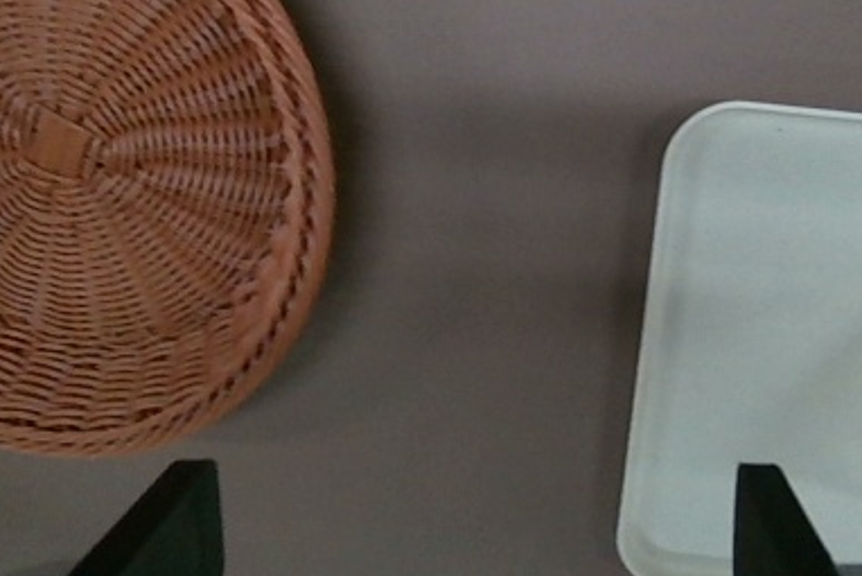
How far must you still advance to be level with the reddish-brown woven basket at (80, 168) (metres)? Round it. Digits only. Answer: 0.27
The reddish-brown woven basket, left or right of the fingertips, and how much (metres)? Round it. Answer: left 0.22
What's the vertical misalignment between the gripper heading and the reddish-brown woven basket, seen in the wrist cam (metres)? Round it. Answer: up 0.02
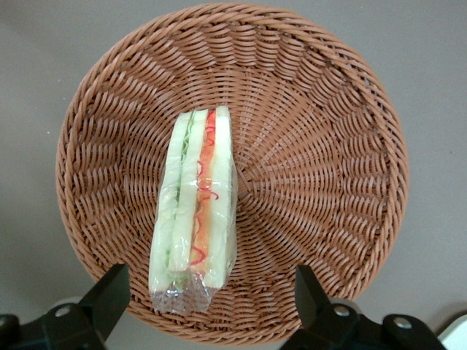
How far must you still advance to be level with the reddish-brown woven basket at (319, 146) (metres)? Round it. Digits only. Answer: 0.11
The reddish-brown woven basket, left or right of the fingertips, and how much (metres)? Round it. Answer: right 0.09
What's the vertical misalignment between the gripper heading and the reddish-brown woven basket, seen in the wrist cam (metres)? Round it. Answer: up 0.07
